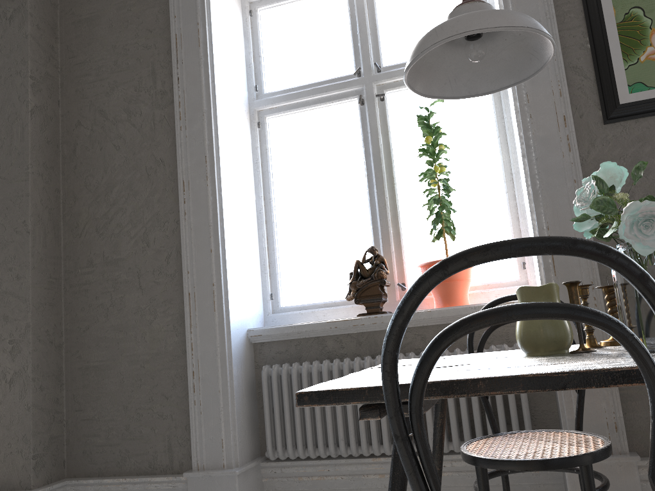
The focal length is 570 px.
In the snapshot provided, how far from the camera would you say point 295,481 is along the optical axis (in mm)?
2587

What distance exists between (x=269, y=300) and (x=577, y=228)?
74.8 inches

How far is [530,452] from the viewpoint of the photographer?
162cm

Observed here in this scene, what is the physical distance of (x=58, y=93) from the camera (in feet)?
10.0

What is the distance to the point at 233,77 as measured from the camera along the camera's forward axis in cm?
297

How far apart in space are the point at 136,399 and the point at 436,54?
2070 millimetres

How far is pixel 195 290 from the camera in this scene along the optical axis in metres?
2.62

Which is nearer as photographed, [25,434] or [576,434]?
[576,434]

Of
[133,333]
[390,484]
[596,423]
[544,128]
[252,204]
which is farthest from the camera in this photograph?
[252,204]

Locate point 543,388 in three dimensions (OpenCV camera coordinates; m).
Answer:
(0.35, 0.23, 0.91)

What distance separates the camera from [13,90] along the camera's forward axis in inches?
114

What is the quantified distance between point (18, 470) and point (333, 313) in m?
1.57

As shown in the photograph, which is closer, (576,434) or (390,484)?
(390,484)

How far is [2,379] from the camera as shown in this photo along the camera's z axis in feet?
8.83

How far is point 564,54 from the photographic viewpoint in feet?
7.43

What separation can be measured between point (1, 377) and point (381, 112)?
87.0 inches

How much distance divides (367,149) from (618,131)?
1183 mm

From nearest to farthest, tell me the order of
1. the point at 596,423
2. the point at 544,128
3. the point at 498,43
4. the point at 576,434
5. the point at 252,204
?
1. the point at 498,43
2. the point at 576,434
3. the point at 596,423
4. the point at 544,128
5. the point at 252,204

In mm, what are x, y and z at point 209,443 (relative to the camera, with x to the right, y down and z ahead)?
(-515, 868, 2508)

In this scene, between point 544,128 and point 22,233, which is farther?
point 22,233

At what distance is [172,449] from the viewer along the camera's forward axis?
2592mm

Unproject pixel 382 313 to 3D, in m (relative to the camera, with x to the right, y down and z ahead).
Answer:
(0.25, 0.31, 2.57)

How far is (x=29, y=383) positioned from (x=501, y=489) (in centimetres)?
213
